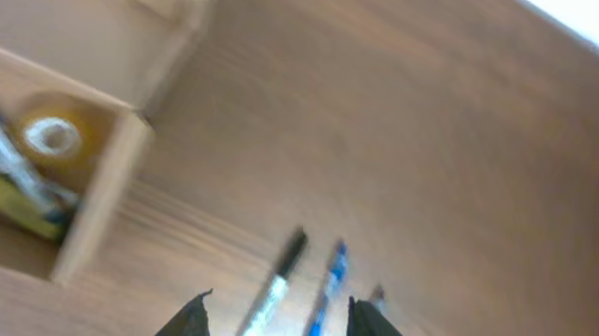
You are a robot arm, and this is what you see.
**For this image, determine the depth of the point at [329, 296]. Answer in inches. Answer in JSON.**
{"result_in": 16.5}

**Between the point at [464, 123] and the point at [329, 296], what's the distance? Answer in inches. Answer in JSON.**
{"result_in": 10.1}

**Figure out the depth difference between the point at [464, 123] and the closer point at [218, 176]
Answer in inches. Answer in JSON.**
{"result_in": 3.2}

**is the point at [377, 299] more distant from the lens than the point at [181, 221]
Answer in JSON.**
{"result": true}

